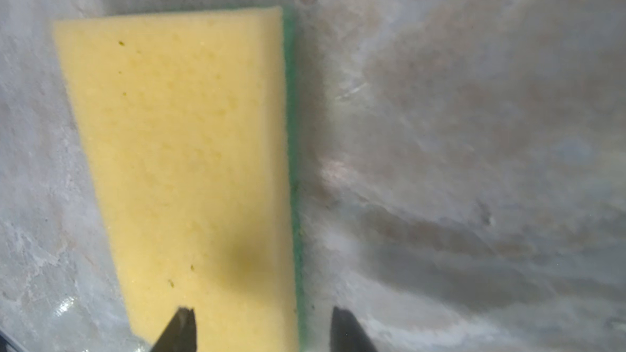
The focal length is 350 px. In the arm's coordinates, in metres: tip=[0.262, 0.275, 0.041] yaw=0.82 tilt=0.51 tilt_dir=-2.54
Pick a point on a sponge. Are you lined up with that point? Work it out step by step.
Sponge: at (175, 81)
Going straight down, the gripper lands at: (269, 311)
Offset right in the image ~ -0.025 m
Offset up in the image ~ 0.060 m
Image right, in the arm's axes = (cos(yaw), sin(yaw)) = (cos(0.82), sin(0.82)) = (0.682, 0.731)
Image up, in the arm's axes = (-sin(yaw), cos(yaw)) = (-0.731, 0.682)
Move = offset right * image right + offset up * image up = -0.025 * (0.682, 0.731) + 0.060 * (-0.731, 0.682) = (-0.061, 0.023) m
Goal = tip + move = (0.262, 0.275) + (-0.061, 0.023) = (0.201, 0.298) m
Distance to move = sqrt((-0.061)**2 + 0.023**2) = 0.065 m
Lined up (within 0.02 m)? 0.065 >= 0.02, so no
